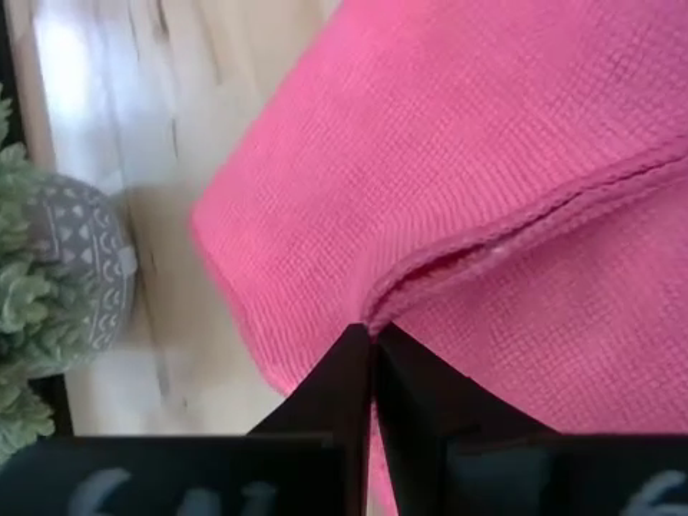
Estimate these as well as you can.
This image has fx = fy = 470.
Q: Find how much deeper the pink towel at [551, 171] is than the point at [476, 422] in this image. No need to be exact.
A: 0.04 m
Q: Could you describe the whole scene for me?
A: A bright pink, textured cloth lies folded on a pale wood-look surface, with the tips of a black gripper right at its fold. On the left is a green leafy plant in a grey pot with white patterns. Parts of the gripper along the bottom edge carry blurry light markings.
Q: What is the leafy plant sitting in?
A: The leafy plant is in a grey pot decorated with white patterns.
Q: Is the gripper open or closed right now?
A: Closed, with its tips together
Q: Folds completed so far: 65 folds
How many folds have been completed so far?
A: 65 folds
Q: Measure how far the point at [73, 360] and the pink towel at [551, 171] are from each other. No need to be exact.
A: 0.16 m
